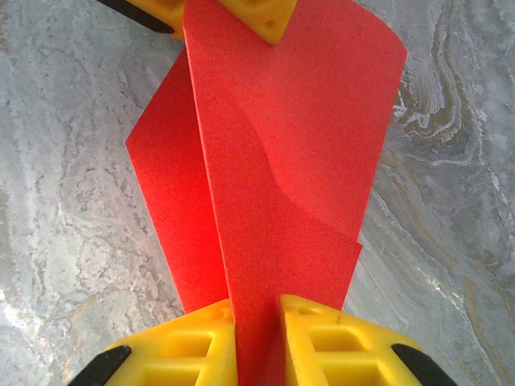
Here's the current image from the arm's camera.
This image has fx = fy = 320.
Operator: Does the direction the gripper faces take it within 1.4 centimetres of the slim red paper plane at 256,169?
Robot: No
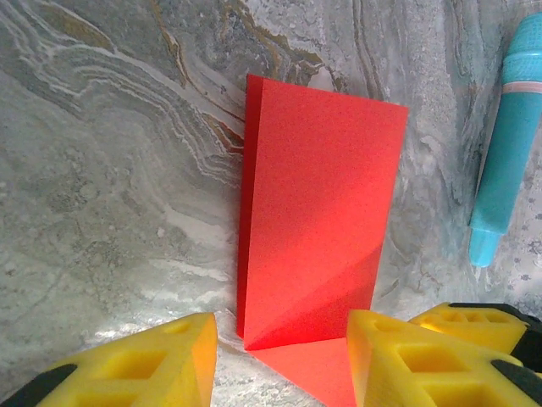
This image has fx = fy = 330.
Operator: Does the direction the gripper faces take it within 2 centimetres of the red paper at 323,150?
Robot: No
